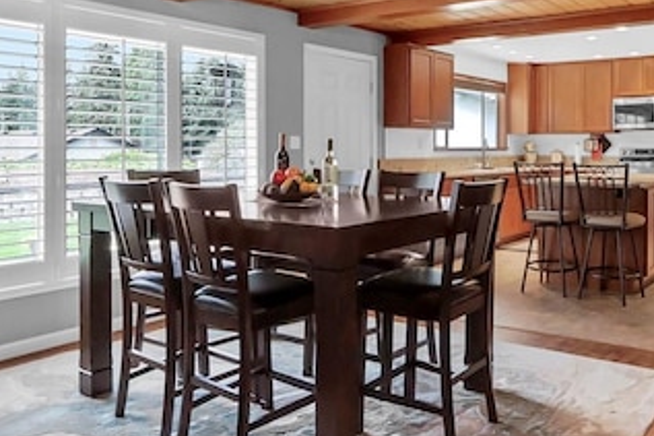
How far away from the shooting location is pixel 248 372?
237 cm

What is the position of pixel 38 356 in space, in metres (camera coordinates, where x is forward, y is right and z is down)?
(3.89, -1.51, 0.71)

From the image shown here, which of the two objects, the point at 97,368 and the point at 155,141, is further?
the point at 155,141

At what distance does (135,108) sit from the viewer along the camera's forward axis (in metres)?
4.21

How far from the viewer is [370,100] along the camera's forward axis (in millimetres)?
5884

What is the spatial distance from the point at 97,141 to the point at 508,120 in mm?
5857

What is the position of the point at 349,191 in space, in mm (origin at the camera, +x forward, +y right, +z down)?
(3670, 140, -159)

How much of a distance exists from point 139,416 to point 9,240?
137 cm

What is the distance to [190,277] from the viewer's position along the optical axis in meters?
2.45

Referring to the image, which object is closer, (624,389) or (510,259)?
(624,389)

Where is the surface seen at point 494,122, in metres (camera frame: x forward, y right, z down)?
(8.27, 2.21, -1.25)

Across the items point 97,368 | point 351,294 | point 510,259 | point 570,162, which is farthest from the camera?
point 570,162

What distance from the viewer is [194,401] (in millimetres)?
2691

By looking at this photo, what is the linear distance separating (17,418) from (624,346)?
3.00 metres

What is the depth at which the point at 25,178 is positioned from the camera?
3.78 m

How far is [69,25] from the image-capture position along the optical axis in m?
3.88

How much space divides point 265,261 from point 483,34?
337 cm

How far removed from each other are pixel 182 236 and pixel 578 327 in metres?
2.67

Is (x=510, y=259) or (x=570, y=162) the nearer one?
(x=510, y=259)

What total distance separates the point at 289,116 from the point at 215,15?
0.96 metres

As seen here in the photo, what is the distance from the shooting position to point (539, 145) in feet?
28.7

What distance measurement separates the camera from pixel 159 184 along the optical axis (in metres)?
2.51

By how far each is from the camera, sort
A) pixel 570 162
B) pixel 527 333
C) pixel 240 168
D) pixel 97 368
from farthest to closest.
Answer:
pixel 570 162, pixel 240 168, pixel 527 333, pixel 97 368
